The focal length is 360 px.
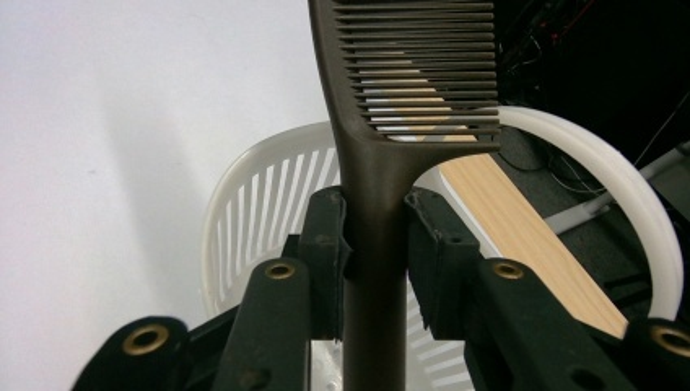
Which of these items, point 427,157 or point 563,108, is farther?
point 563,108

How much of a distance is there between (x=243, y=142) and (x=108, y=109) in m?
0.083

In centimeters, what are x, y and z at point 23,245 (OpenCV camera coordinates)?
(-14.8, 2.3, 16.2)

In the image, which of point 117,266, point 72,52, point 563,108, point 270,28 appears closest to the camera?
point 117,266

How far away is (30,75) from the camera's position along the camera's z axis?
214mm

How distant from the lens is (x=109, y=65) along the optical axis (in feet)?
0.782

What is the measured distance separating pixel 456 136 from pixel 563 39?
1.678m

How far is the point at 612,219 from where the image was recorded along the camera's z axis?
1.402 m

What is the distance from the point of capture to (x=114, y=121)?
0.705 feet

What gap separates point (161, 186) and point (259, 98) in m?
0.103

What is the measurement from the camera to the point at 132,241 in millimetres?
178

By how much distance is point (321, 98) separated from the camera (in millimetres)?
289

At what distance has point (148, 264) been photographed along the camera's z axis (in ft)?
0.572

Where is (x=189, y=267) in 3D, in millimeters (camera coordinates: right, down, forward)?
(-79, 37, 179)

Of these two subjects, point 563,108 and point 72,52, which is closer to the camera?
point 72,52

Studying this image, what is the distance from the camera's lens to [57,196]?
0.587 ft

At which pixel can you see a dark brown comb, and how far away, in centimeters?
(383, 147), 8.2 centimeters

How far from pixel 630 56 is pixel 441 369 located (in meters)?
1.446
